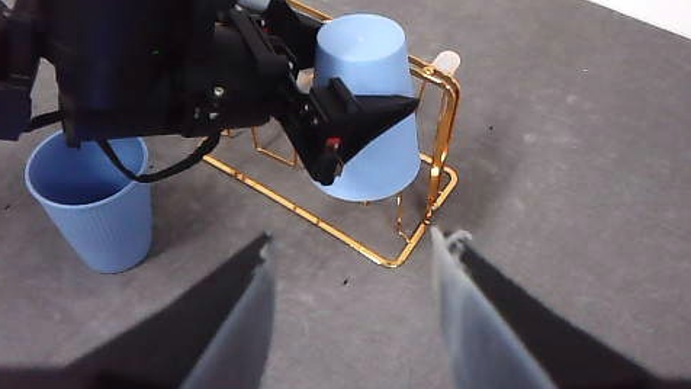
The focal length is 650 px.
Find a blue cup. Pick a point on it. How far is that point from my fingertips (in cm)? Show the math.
Where the fingertips would meet: pixel (372, 279), depth ≈ 12.3 cm
Blue cup: pixel (99, 208), depth ≈ 45.4 cm
Forward = object depth − fingertip depth = 45.4 − 12.3 = 33.1 cm
Right of the fingertips ≈ -18.6 cm
Down from the fingertips ≈ 3.0 cm
Distance = √(forward² + right² + down²) = √(33.1² + (-18.6)² + 3.0²) = 38.1 cm
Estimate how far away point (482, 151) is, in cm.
65.3
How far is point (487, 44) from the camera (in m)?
0.766
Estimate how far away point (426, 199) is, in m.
0.607
